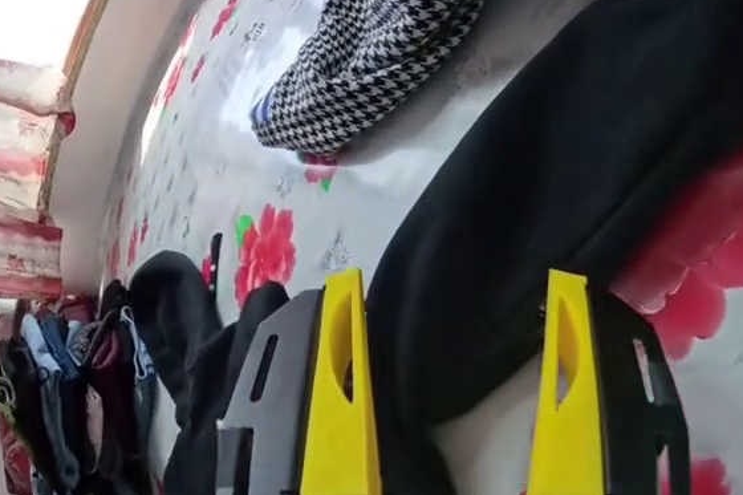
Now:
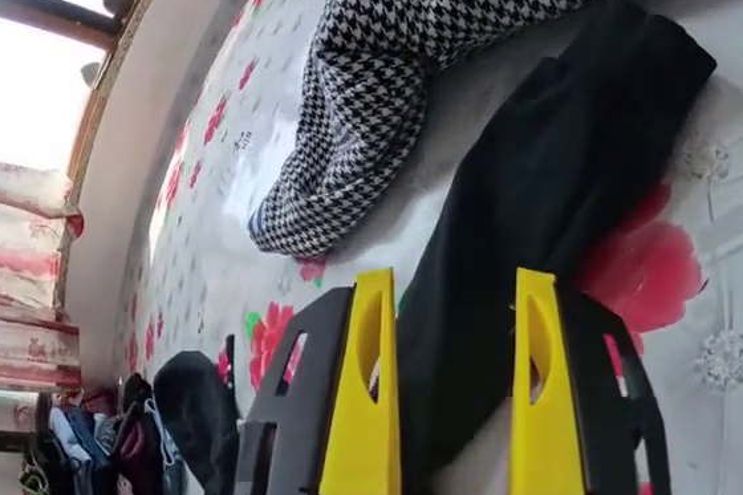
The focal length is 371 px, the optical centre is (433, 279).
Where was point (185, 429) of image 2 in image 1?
[159, 335]
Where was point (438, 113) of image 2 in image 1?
[501, 4]
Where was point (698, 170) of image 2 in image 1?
out of view
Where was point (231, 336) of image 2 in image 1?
[218, 236]
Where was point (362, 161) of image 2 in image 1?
[404, 42]
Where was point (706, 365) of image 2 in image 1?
out of view
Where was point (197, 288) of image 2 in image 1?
[186, 189]
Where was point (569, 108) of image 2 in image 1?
[688, 12]
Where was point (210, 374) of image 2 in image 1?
[190, 275]
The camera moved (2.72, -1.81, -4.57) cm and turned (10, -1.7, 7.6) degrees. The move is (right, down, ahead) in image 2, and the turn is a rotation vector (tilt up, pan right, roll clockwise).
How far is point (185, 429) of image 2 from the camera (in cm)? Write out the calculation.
Same point in image 1: (159, 335)
Lens distortion: too large to triangulate
Depth by eye ≈ 48.3 cm
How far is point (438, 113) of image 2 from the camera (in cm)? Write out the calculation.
Same point in image 1: (501, 4)
Lens distortion: too large to triangulate
Depth by eye ≈ 29.8 cm
